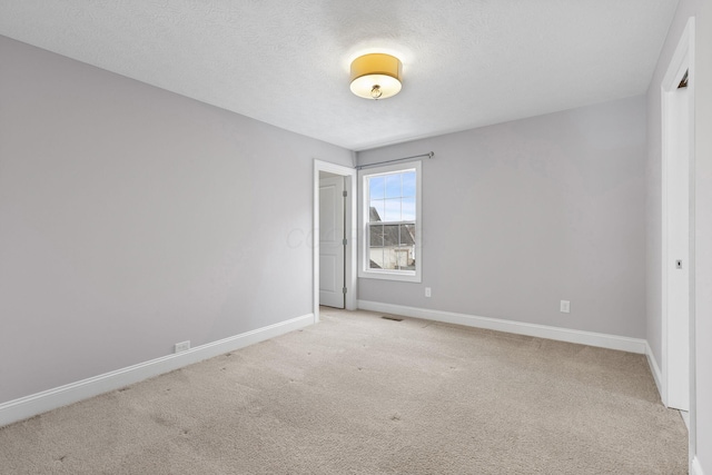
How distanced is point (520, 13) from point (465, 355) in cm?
278

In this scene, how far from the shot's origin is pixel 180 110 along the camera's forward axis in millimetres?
3174

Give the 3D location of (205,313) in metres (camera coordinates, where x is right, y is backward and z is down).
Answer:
(-1.46, -3.35, 0.73)

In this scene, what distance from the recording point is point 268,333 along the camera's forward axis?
3.94m

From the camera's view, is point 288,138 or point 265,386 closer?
point 265,386

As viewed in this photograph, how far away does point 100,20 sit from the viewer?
2111 millimetres

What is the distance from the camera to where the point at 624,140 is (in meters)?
3.34

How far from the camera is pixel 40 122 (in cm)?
236

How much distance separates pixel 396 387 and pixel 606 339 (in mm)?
2352

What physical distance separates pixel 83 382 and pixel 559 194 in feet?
15.1

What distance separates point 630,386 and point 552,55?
2.56 meters

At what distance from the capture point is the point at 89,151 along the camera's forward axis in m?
2.59

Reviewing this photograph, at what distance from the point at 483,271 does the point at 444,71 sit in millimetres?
2443

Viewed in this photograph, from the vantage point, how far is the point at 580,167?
3.58 metres

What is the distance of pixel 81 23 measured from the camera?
7.00ft

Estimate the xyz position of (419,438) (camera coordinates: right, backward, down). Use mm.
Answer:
(370, -1997, 1165)

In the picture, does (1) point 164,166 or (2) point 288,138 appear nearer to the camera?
(1) point 164,166

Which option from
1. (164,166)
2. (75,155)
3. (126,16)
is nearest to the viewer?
(126,16)

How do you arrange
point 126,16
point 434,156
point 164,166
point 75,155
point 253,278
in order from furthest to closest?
point 434,156
point 253,278
point 164,166
point 75,155
point 126,16

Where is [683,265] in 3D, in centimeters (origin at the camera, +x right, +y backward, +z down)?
(214, -226, 18)

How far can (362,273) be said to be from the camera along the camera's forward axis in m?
5.38

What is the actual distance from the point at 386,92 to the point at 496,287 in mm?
2672
